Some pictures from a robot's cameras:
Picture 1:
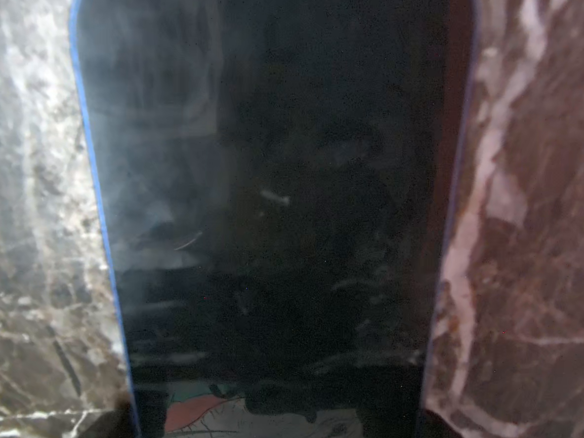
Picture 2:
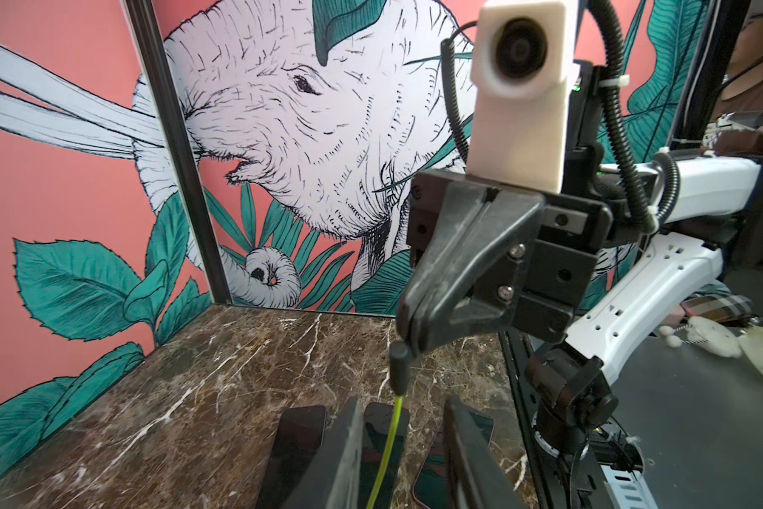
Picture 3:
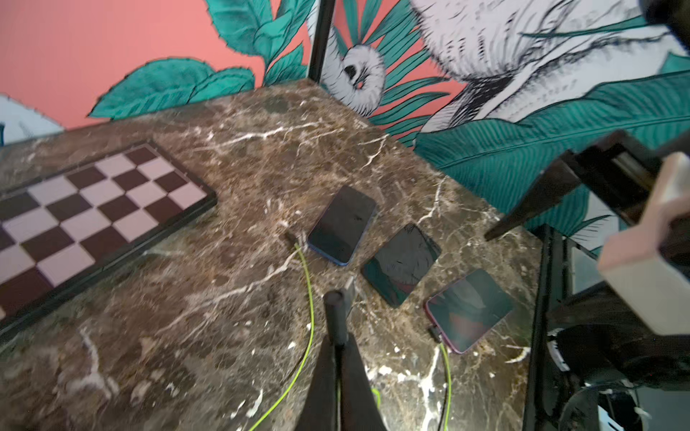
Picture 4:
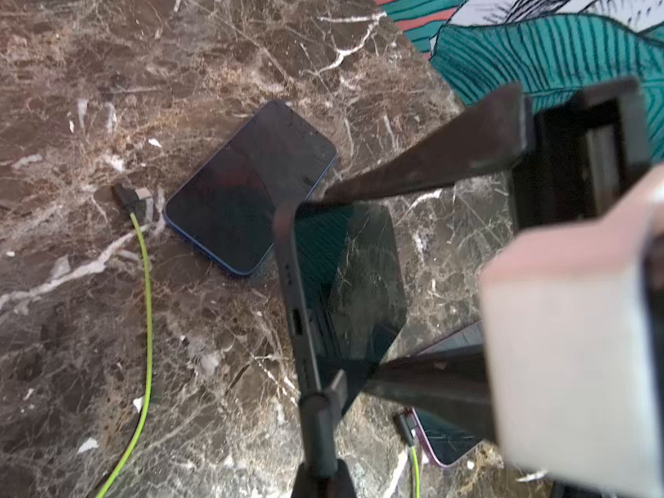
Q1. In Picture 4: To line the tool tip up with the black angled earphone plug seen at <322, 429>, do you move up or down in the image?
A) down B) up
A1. B

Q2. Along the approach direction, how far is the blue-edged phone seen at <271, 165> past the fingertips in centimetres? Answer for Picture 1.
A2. 0.7 cm

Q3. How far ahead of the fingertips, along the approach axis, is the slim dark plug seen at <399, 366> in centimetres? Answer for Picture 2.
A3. 0.6 cm

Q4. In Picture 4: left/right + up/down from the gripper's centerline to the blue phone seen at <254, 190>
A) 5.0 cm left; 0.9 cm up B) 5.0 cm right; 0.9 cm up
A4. A

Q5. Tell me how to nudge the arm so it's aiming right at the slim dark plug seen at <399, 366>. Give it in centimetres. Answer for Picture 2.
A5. 0.1 cm left; 1.1 cm up

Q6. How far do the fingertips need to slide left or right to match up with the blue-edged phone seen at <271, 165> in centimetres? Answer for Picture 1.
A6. 0.1 cm right

